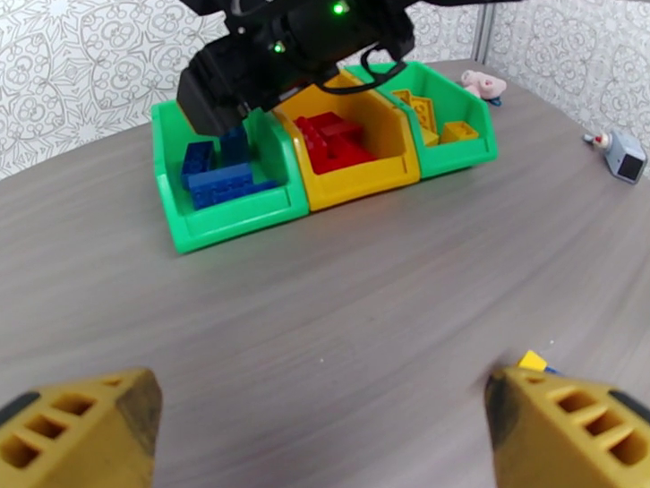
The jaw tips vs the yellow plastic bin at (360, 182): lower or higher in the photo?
lower
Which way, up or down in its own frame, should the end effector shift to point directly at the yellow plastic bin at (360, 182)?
down
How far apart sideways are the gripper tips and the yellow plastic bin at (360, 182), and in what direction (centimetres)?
right by 4.1 centimetres
